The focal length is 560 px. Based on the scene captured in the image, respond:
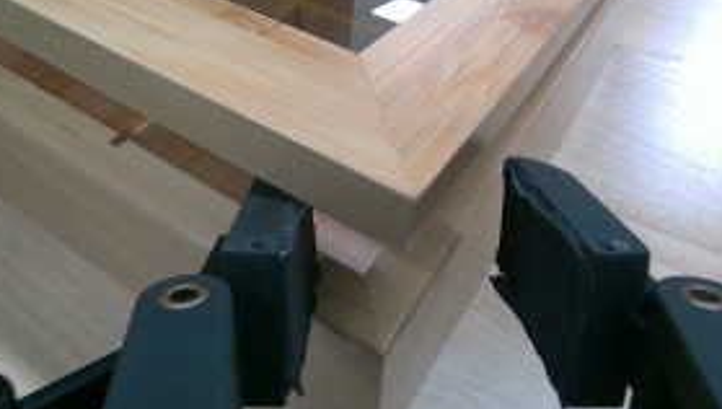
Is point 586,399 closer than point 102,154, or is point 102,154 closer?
point 586,399

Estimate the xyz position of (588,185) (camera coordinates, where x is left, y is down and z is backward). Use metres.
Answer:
(-0.089, -0.008, -0.220)

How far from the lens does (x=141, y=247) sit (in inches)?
5.40

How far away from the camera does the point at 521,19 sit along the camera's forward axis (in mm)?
97

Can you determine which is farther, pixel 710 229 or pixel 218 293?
pixel 710 229

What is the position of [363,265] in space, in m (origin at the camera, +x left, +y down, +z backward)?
(0.000, 0.010, -0.090)

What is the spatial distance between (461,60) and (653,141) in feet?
0.592

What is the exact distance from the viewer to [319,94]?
0.267ft

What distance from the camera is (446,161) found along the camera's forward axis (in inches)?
2.93

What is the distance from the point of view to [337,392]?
0.376 feet

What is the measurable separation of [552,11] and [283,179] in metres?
0.060

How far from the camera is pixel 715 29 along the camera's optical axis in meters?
0.282

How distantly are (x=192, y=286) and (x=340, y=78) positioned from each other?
37mm

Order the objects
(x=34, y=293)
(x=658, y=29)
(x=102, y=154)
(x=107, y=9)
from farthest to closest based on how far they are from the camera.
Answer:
(x=658, y=29)
(x=34, y=293)
(x=102, y=154)
(x=107, y=9)

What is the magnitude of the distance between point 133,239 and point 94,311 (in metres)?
0.066

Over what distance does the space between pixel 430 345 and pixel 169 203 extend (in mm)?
77

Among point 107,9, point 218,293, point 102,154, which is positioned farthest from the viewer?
point 102,154

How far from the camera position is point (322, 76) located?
84 mm

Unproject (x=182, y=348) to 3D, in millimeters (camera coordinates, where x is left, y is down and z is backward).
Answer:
(19, 15, -61)

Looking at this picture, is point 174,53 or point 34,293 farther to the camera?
point 34,293

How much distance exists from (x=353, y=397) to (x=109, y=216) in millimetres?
71

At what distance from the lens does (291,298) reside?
0.245 feet

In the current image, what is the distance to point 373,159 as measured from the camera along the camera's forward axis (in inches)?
2.90
